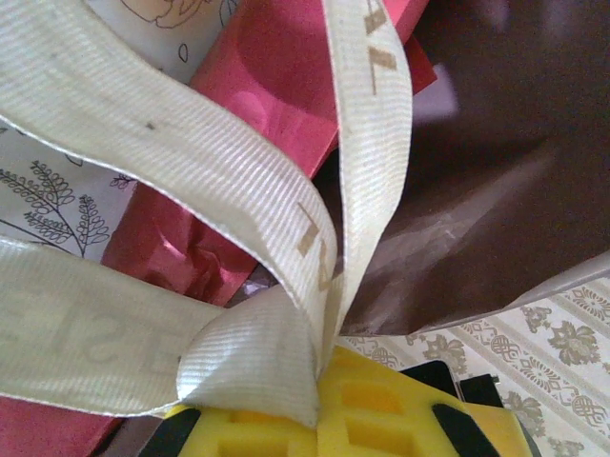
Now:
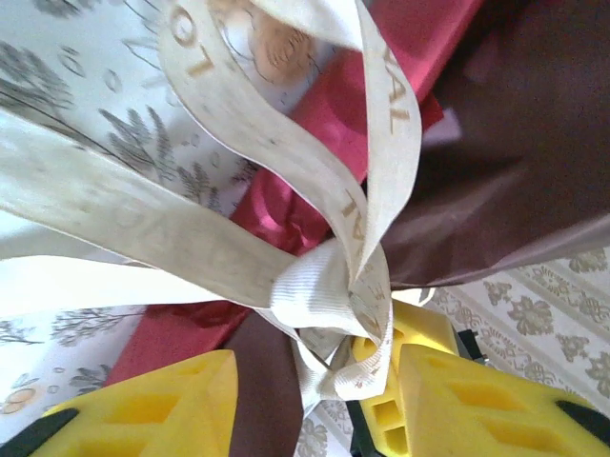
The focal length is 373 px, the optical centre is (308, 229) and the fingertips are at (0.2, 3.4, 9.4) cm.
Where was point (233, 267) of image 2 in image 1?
[104, 347]
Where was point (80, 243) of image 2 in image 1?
out of view
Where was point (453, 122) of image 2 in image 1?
[445, 86]
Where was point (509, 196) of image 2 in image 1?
[530, 198]
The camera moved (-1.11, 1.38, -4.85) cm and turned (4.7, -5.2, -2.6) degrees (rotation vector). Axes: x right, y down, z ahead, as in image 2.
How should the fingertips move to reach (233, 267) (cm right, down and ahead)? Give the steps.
Same point in image 1: (104, 347)
Lens distortion: small
Without the rotation = (104, 347) rotated by (-4.7, 5.2, 2.6) degrees = (135, 367)
Disparity in y = 367 - 267 = 100 px
Pixels from centre = 367 - 229 = 138 px
Depth = (focal length * move down - pixels from centre * move ahead) / disparity = (373 * 1.38 - 138 * (-4.85)) / 100 = (514.74 - (-669.3)) / 100 = 1184.04 / 100 = 11.8 cm
Right of the camera = (x - centre x) * depth / focal length = (233 - 308) * 11.8 / 373 = -2.4 cm
Down from the camera = (y - centre y) * depth / focal length = (267 - 229) * 11.8 / 373 = 1.2 cm
Offset = (right, down, depth) - fingertips = (-2.4, 1.2, 11.8) - (0.2, 3.4, 9.4) = (-2.6, -2.2, 2.4) cm
If I closed now, would that point be between the fingertips? no
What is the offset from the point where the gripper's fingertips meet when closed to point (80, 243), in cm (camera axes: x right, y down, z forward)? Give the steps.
Same point in image 1: out of view, so can't triangulate
Estimated depth: about 11.6 cm
Right of the camera = (x - centre x) * depth / focal length = (80 - 308) * 11.6 / 373 = -7.1 cm
Down from the camera = (y - centre y) * depth / focal length = (243 - 229) * 11.6 / 373 = 0.4 cm
Offset = (right, down, depth) - fingertips = (-7.1, 0.4, 11.6) - (0.2, 3.4, 9.4) = (-7.3, -3.0, 2.2) cm
If I closed now, would that point be between the fingertips? no
